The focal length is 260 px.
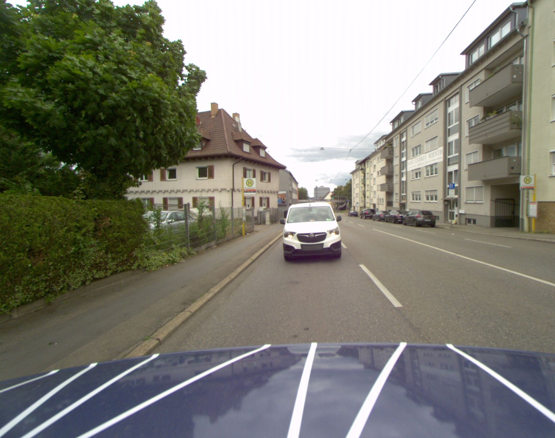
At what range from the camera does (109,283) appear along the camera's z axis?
5769 mm

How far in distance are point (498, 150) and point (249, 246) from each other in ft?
62.1

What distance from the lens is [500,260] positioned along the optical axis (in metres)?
7.17

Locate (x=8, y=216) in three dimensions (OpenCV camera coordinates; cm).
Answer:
(-340, -5, 396)

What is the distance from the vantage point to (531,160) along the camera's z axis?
13165mm

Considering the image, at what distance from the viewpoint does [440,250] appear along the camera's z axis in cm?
908

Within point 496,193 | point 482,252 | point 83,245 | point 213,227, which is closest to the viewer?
point 83,245

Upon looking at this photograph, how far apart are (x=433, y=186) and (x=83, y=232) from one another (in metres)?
28.9

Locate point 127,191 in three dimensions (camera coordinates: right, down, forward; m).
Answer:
(-3.12, -0.61, 6.19)

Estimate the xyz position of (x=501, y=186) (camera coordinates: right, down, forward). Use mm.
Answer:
(15984, -2270, 16570)

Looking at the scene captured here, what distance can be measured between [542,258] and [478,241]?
4.94 metres

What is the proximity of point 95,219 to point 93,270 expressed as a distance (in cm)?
90

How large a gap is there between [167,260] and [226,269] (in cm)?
158

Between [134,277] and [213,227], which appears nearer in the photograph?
[134,277]

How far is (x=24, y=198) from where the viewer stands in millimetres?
5022

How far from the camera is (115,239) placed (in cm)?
568

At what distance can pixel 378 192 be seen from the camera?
4800 centimetres

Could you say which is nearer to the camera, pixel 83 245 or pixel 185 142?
pixel 83 245

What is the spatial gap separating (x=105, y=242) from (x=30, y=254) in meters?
1.35

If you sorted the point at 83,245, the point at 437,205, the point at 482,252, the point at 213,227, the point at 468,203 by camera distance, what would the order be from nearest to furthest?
the point at 83,245
the point at 482,252
the point at 213,227
the point at 468,203
the point at 437,205

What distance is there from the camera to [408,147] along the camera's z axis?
3244cm

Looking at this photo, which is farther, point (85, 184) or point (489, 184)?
point (489, 184)

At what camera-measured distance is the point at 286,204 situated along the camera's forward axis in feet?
170
